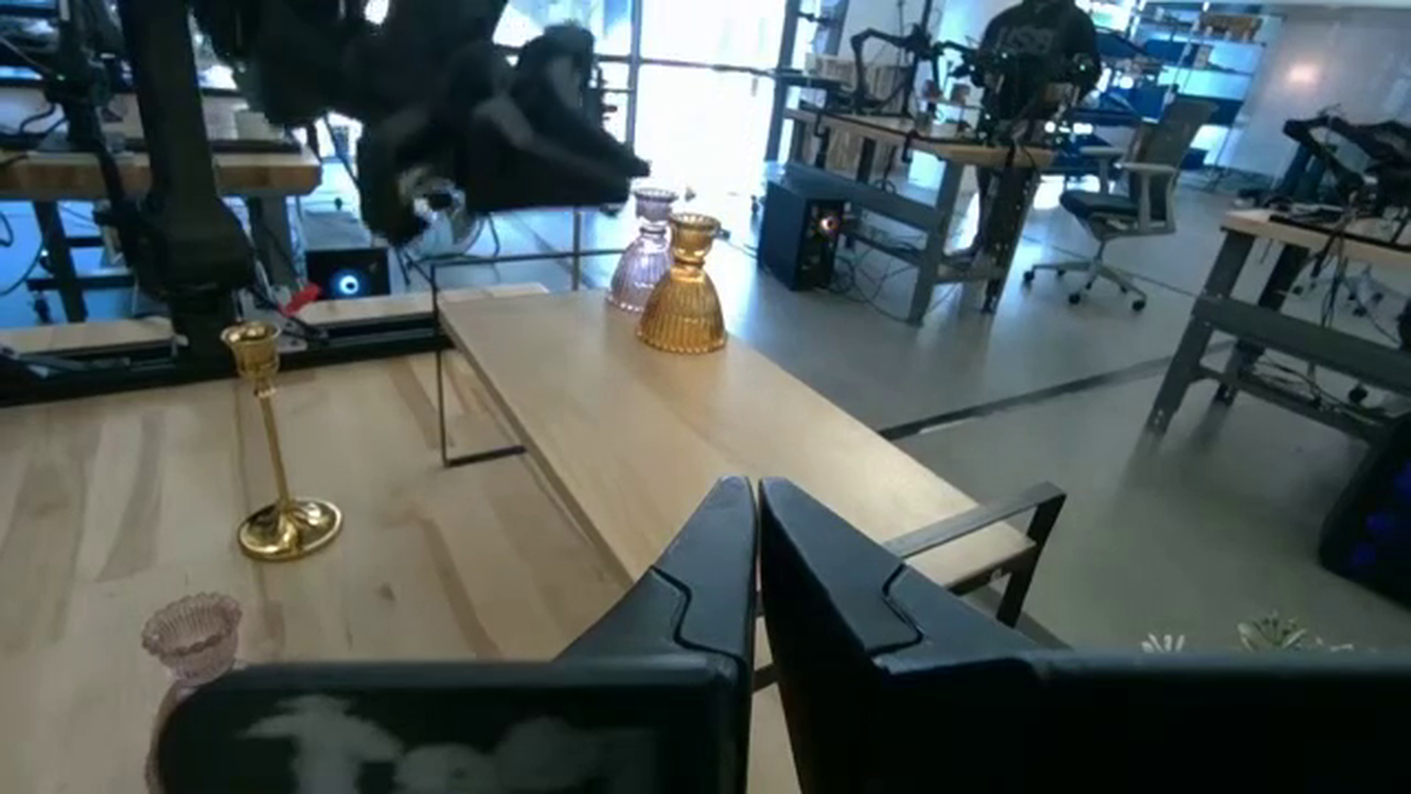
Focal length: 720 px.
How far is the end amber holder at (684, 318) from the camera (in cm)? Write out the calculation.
True size ≈ 9.9 cm
Edge pixels: (681, 215), (681, 351)
Size in the image = 351 - 215 = 136 px
Distance from the camera = focal length · true size / size in the image = 720 · 9.9 / 136 = 52.4 cm
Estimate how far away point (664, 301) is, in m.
0.54
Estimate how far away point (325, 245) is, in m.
2.24
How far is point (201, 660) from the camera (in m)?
0.32
